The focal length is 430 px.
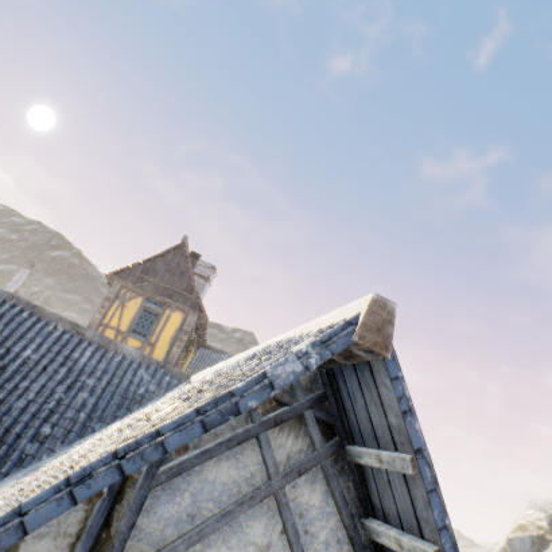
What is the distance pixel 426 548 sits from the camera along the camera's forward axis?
7.97 ft

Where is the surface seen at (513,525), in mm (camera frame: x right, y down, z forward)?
(21661, 22491, 42157)

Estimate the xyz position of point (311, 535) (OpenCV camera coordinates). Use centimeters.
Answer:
(23, 164, 296)

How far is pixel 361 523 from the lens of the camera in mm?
3051

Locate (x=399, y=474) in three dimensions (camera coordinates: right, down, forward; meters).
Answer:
(0.71, 1.12, 2.61)

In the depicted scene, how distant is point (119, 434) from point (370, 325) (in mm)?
1854

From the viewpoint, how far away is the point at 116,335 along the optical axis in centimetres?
1878

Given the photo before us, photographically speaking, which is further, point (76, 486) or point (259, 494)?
point (259, 494)

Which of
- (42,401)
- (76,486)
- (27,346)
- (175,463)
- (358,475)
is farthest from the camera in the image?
(27,346)

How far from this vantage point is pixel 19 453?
6.84 meters

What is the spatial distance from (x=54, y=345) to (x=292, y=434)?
714cm

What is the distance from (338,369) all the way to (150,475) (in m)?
1.35

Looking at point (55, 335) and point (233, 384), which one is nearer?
point (233, 384)

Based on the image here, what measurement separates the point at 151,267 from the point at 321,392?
1811 cm

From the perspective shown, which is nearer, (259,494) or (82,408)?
(259,494)

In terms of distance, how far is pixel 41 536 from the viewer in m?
2.51

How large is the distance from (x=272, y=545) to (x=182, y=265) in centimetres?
1822

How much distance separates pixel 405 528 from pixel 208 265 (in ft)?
83.7

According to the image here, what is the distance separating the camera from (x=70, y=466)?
2.41 meters

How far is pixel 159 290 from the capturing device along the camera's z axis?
782 inches

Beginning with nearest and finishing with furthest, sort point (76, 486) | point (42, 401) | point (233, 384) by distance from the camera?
point (76, 486) → point (233, 384) → point (42, 401)

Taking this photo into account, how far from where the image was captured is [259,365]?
2680 mm

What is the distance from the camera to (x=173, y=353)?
746 inches
